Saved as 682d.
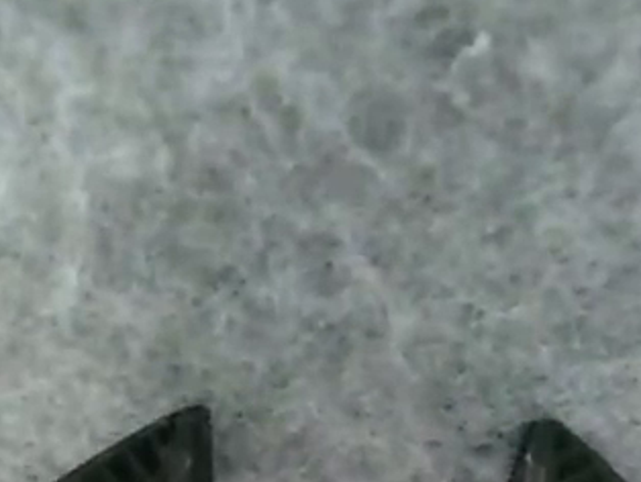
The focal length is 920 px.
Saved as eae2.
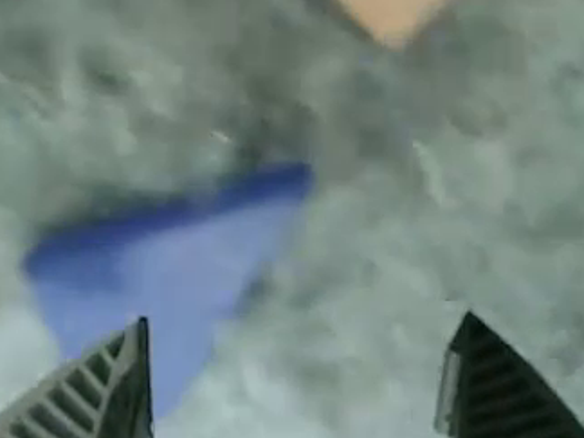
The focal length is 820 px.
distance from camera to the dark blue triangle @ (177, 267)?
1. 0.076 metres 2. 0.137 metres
2. 0.137 metres
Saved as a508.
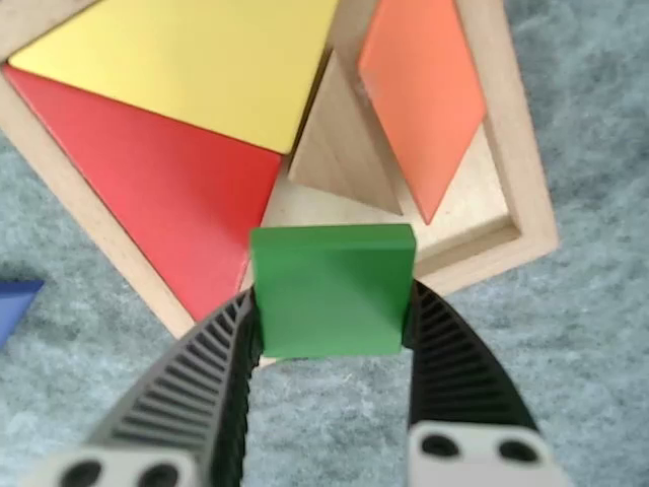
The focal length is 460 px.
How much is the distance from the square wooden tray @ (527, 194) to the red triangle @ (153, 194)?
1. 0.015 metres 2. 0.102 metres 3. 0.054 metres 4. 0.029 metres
2. 0.102 metres
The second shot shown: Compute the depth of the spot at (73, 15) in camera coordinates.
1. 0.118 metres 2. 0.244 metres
1. 0.118 metres
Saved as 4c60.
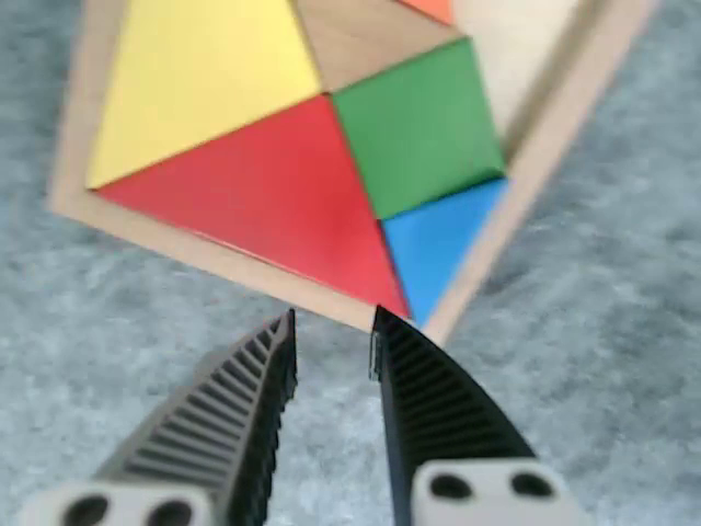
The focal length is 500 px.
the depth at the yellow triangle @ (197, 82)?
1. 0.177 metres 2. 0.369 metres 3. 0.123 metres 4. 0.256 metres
3. 0.123 metres
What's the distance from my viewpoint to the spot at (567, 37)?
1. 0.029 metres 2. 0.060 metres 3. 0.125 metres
3. 0.125 metres
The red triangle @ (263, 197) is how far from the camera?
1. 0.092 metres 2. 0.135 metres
2. 0.135 metres
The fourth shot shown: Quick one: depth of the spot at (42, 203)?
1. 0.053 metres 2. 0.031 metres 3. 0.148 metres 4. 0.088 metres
3. 0.148 metres
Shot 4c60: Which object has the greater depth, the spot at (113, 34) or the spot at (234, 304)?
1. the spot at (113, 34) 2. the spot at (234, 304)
2. the spot at (234, 304)
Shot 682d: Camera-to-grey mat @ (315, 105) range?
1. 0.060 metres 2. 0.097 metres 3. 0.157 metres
2. 0.097 metres
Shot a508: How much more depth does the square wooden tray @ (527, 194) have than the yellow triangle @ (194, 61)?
0.023 metres
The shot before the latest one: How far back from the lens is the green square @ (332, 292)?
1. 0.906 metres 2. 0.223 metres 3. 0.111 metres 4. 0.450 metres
3. 0.111 metres
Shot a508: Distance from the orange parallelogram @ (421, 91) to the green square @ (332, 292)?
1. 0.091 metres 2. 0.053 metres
2. 0.053 metres
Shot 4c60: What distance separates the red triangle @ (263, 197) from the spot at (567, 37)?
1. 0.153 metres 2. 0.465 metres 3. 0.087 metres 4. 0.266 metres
3. 0.087 metres
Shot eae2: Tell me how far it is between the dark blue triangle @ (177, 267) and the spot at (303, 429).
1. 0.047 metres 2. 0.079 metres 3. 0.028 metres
1. 0.047 metres
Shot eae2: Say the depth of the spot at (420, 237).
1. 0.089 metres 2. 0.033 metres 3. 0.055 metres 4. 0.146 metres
4. 0.146 metres
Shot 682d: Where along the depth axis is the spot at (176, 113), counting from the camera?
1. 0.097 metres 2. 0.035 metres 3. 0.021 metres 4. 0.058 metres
1. 0.097 metres
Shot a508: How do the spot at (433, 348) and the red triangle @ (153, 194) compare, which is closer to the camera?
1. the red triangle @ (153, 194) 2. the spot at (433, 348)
2. the spot at (433, 348)
